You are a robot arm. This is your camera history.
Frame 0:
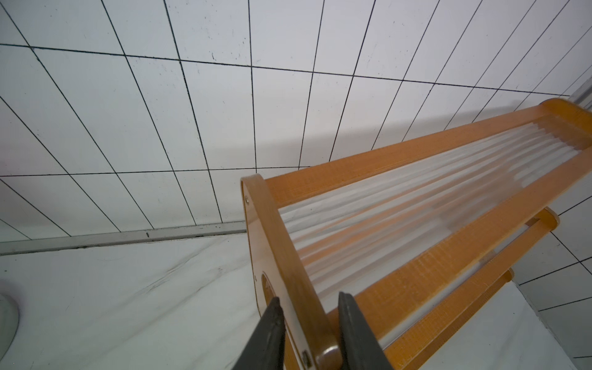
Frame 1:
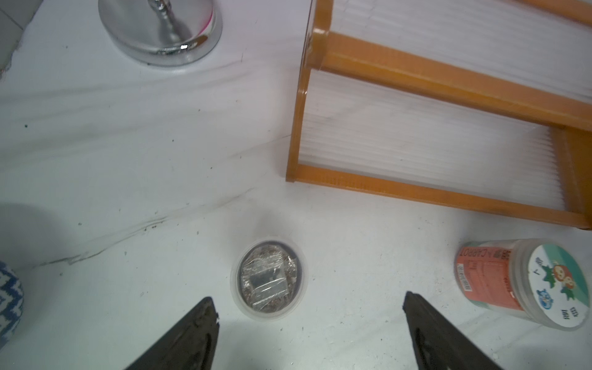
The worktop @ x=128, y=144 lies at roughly 0.243 m from the camera.
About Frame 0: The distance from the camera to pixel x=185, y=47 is 0.224 m.
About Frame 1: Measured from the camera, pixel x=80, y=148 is 0.232 m away.
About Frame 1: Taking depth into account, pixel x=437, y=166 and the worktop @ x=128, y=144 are 0.420 m apart.
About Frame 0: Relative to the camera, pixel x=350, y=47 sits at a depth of 0.254 m.
